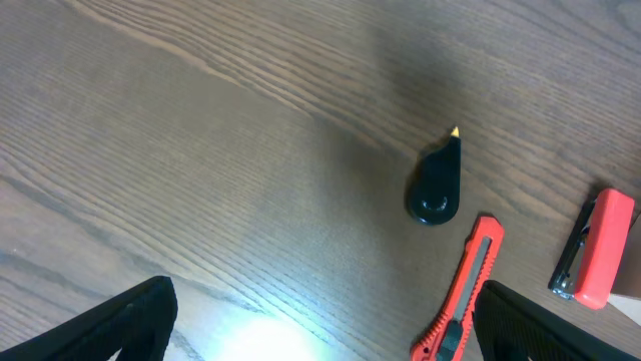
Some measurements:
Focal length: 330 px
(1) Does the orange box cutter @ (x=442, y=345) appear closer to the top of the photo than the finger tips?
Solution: No.
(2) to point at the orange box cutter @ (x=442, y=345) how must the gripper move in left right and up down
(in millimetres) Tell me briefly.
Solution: That's 102 millimeters to the right and 173 millimeters down.
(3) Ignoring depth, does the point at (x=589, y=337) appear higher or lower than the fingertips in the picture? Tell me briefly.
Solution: In the picture, the point at (x=589, y=337) appears lower than the fingertips.
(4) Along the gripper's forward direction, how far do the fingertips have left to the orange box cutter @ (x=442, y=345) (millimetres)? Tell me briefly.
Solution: 114 millimeters or so.
